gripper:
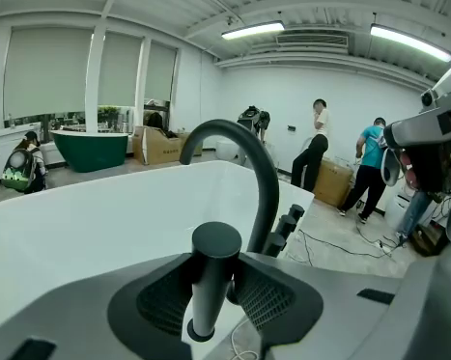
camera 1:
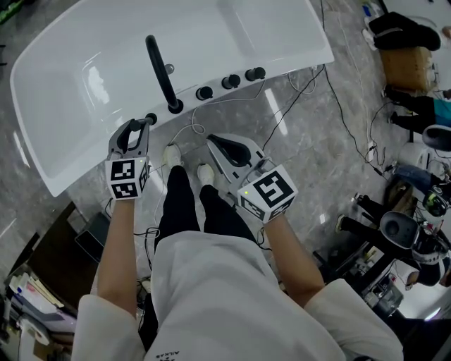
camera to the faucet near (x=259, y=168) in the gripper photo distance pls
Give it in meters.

Around 0.16 m.

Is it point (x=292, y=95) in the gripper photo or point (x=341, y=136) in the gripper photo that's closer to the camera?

Point (x=341, y=136) in the gripper photo, it seems.

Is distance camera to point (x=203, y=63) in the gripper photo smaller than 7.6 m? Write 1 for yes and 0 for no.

1

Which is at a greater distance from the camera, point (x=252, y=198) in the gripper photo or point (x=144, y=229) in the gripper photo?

Point (x=252, y=198) in the gripper photo, it's more distant.

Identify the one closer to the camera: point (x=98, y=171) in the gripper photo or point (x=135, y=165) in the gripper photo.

Point (x=98, y=171) in the gripper photo is nearer the lens.

